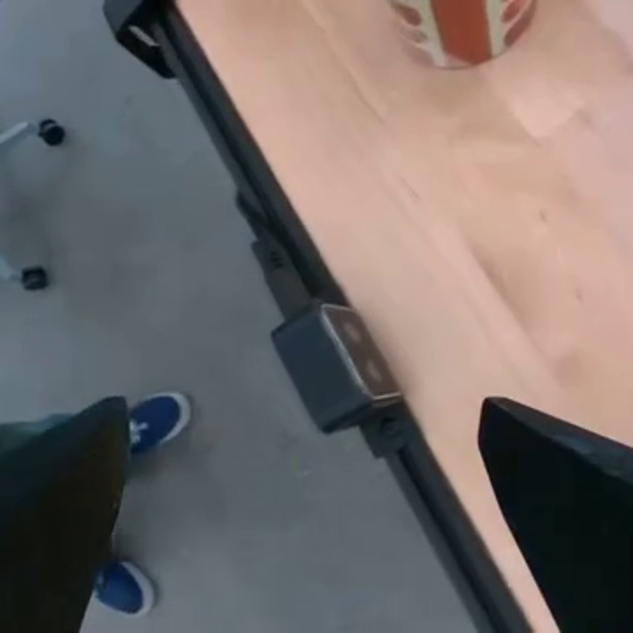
**Looking from the camera, should the label 'the black frame rail at pixel <152, 32> is on the left of the orange-labelled can at pixel <461, 32>' be rejected?**
no

**Splitting the picture with one vertical line so the black frame rail at pixel <152, 32> and the orange-labelled can at pixel <461, 32> land on different sides, which side gets the orange-labelled can at pixel <461, 32>: left or right?**
right

**To focus on the black frame rail at pixel <152, 32> instead of the orange-labelled can at pixel <461, 32>, should a photographer set the lens nearer or farther?**
farther

